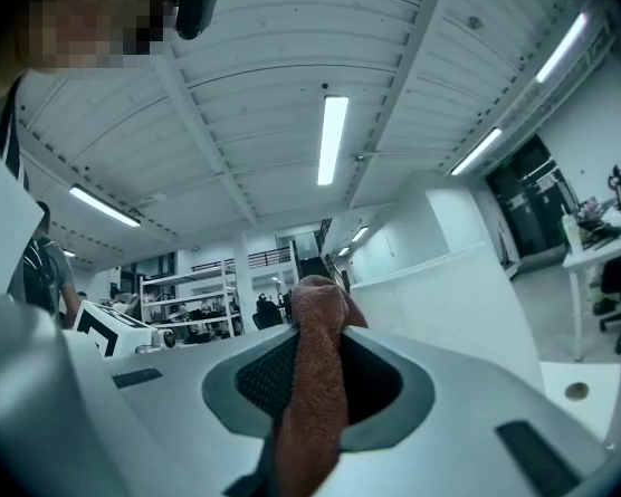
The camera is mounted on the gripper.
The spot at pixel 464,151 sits 211.8 centimeters from the camera.
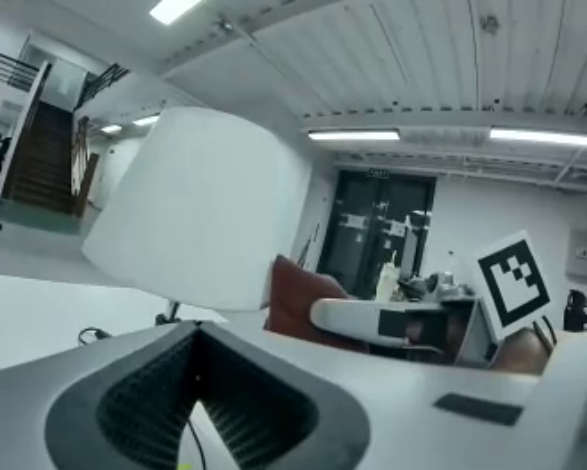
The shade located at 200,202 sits 21.2 centimeters from the camera.
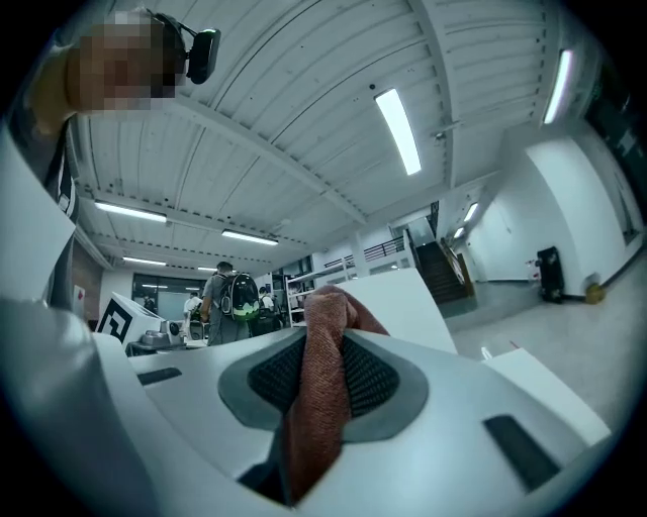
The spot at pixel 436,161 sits 199.8 centimeters from the camera.
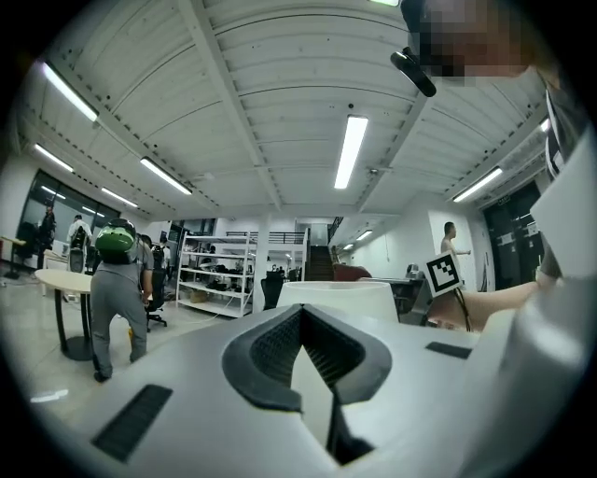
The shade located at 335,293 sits 13.3 centimeters from the camera.
